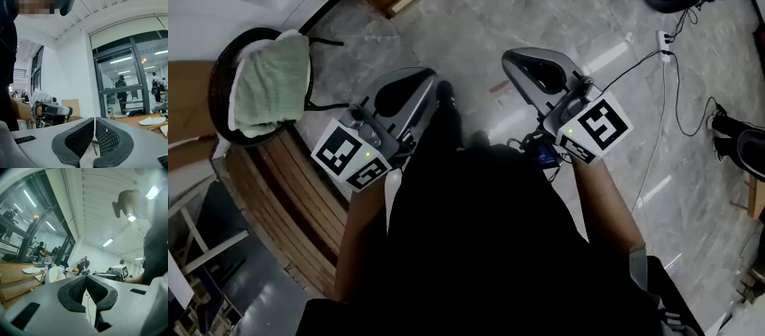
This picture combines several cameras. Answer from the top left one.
[request] What's the camera depth reading for the slipper at (151, 121)?
(a) 0.23 m
(b) 0.43 m
[reply] (b)
[request] How far away from the viewer does pixel (136, 53) sit?
(a) 3.07 m
(b) 2.07 m
(c) 0.94 m
(d) 1.40 m
[reply] (c)
[request] What's the depth of pixel (119, 82) in this frame?
(a) 2.07 m
(b) 1.29 m
(c) 5.30 m
(d) 3.31 m
[reply] (b)
[request] In the actual world, pixel (48, 61) is how far from the slipper at (151, 121)?
(a) 3.14 m
(b) 4.54 m
[reply] (a)
[request] Pick the farther one: pixel (42, 74) or pixel (146, 118).
(a) pixel (146, 118)
(b) pixel (42, 74)
[reply] (b)
[request] Estimate, in the real 3D scene, the distance from pixel (85, 87) to pixel (42, 74).
(a) 0.59 m
(b) 1.18 m
(c) 2.36 m
[reply] (c)
[request] please estimate depth for pixel (48, 61)
(a) 3.40 m
(b) 2.40 m
[reply] (b)
[request] What is the distance between pixel (116, 116) and pixel (119, 82), measured point to point?
(a) 0.88 m
(b) 1.83 m
(c) 0.61 m
(d) 1.27 m
[reply] (a)
